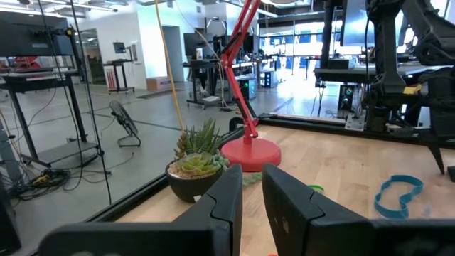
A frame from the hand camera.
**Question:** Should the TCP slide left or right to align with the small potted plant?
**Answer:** left

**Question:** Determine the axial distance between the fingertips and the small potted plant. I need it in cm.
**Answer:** 24.0

